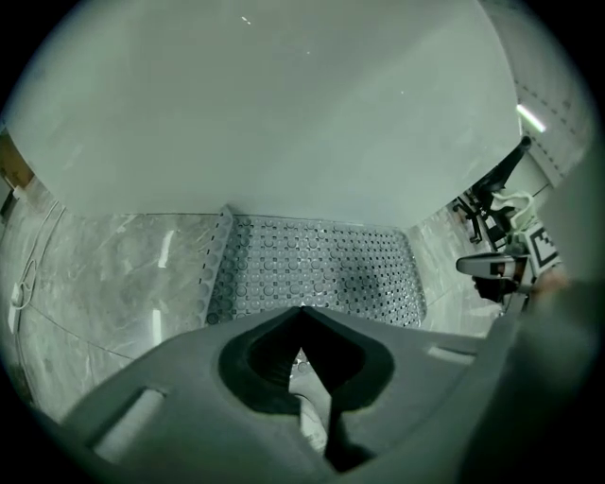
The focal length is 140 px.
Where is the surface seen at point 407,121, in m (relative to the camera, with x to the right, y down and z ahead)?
(0.168, -0.186, 0.157)

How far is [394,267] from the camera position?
41.0 cm

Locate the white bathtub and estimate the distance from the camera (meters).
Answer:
[284,113], 0.152 meters

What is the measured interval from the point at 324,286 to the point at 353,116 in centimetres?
32.3

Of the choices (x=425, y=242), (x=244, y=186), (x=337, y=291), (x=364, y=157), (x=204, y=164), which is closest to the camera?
(x=204, y=164)

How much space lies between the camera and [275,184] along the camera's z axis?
26.9 centimetres

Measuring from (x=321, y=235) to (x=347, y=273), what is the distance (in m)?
0.118

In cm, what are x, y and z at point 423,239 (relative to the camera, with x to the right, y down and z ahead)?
(58.8, 0.6, 56.8)

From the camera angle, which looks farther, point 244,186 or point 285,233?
point 285,233

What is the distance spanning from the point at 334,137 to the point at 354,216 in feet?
0.837

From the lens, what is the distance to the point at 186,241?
27.2 cm

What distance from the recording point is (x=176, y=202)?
0.846 ft

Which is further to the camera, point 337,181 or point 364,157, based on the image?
point 337,181

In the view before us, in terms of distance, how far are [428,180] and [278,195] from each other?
1.246 ft

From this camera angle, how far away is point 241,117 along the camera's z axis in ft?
0.480

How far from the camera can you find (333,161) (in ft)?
0.762

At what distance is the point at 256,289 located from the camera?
0.272 m

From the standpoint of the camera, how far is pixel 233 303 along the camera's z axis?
24.7 centimetres
